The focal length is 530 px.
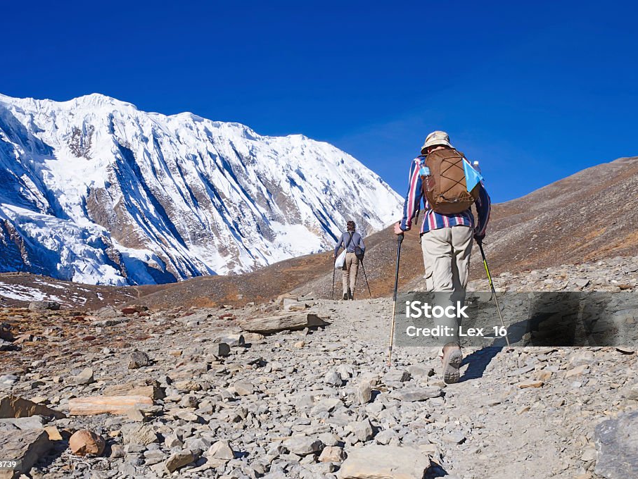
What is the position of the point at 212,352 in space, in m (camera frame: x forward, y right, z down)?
(8.20, -1.65, 1.75)

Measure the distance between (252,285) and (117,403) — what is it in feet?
110

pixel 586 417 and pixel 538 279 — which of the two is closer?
pixel 586 417

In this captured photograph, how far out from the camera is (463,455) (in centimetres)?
433

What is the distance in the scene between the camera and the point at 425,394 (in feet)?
18.6

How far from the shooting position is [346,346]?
332 inches

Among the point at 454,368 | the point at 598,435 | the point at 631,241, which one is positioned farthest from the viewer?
the point at 631,241

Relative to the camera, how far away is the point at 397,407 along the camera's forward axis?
5.45 m

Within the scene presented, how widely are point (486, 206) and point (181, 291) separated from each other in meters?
36.3

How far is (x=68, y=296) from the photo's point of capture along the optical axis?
5122cm

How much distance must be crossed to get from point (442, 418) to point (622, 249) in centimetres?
1236

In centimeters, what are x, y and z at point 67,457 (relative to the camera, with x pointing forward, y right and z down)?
(440, -208, 180)

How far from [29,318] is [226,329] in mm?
8199

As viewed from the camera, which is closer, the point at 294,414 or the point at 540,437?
the point at 540,437

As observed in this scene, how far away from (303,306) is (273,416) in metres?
7.33

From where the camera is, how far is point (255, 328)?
10.1 m

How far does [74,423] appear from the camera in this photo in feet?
17.1

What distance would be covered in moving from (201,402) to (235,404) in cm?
37

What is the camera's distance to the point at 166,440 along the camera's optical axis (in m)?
4.66

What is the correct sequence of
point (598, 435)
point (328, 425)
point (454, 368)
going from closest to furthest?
1. point (598, 435)
2. point (328, 425)
3. point (454, 368)

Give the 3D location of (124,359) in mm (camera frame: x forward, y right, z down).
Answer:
(8952, -3283, 2022)

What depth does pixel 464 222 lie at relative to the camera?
6324mm
